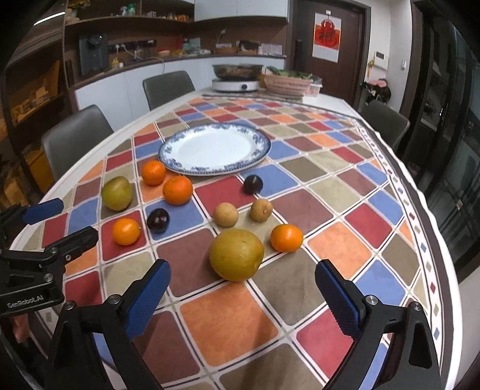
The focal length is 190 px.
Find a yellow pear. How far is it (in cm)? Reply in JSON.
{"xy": [236, 254], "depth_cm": 14.3}
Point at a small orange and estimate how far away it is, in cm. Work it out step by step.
Location: (286, 237)
Opposite edges: (269, 238), (303, 238)
Size in pixels = 303 − 269 = 34 px
Actual size ≈ 3.5 cm
Distance from the camera = focal length × actual size ÷ size in pixels = 190 × 3.5 ÷ 34 = 19.6 cm
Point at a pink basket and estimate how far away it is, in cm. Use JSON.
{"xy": [288, 84], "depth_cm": 65.0}
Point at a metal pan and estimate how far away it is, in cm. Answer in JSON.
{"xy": [236, 70], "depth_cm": 67.0}
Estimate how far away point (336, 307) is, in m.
0.08
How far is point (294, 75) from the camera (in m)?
0.75
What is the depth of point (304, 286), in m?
0.16
